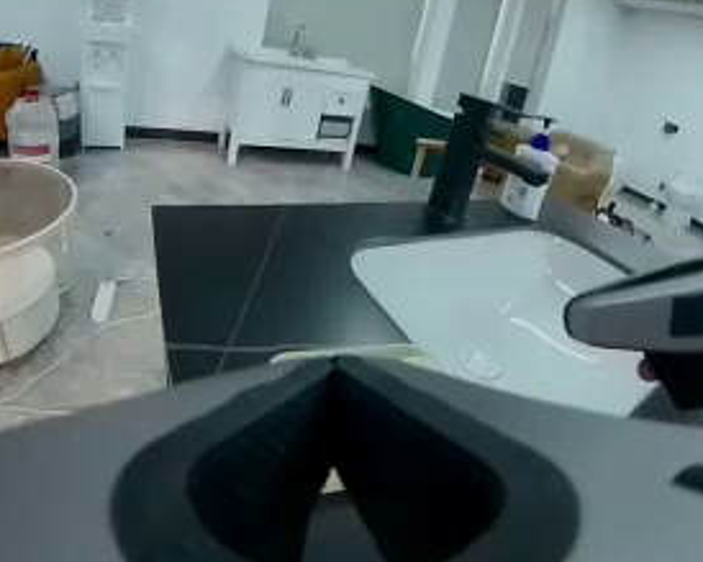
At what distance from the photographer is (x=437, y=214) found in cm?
53.9

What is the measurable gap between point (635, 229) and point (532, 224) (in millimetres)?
3378

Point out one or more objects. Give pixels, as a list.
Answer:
- dish [391, 352]

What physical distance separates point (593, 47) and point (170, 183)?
4991 mm

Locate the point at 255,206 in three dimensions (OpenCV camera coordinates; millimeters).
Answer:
(-114, -86, 442)

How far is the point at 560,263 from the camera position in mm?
600

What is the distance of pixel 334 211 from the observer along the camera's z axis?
48.2 cm

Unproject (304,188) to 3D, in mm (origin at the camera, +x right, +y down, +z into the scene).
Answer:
(-297, -570, 2342)

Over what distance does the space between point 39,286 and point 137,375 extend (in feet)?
1.18

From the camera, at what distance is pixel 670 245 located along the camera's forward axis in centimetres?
310.0

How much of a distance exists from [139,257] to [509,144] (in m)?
3.02

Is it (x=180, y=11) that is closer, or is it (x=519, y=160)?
(x=519, y=160)

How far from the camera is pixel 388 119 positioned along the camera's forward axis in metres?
2.82

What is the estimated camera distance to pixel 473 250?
0.54 m

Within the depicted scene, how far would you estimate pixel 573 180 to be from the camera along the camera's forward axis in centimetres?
269.2

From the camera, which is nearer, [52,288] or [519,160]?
[519,160]

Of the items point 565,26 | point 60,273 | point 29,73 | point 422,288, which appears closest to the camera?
point 422,288

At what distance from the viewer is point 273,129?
239.8 centimetres
